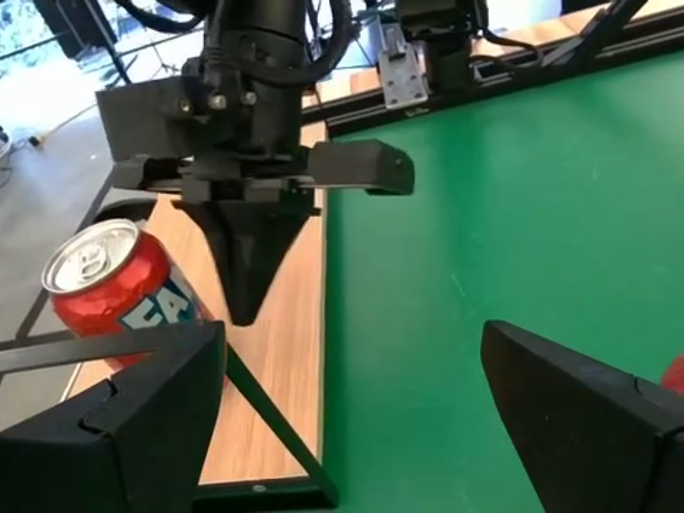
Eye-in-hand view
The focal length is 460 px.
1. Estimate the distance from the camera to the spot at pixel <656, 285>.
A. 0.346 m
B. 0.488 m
A. 0.346 m
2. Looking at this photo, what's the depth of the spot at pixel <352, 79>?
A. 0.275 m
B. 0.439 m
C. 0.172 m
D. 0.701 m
D. 0.701 m
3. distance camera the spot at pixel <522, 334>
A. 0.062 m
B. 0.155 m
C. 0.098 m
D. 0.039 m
C. 0.098 m
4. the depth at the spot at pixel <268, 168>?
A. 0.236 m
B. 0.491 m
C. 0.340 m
A. 0.236 m
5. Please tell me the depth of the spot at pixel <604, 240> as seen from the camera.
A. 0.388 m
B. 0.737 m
A. 0.388 m
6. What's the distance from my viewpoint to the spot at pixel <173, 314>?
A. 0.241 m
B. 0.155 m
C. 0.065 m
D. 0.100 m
A. 0.241 m
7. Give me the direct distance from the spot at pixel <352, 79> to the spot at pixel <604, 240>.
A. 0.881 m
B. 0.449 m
B. 0.449 m
